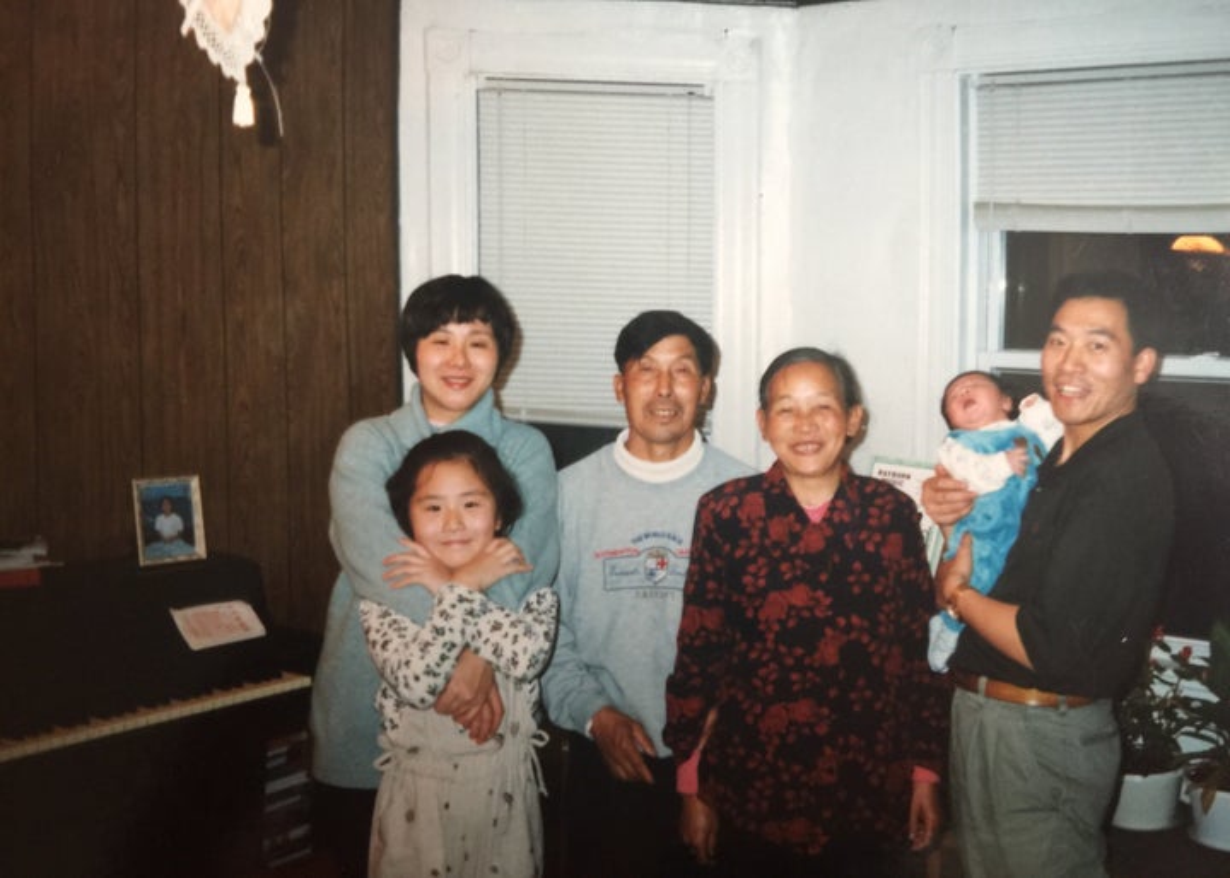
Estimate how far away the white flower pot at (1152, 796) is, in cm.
223.8
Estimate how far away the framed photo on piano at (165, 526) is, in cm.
224.4
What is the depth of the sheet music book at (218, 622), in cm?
212.3
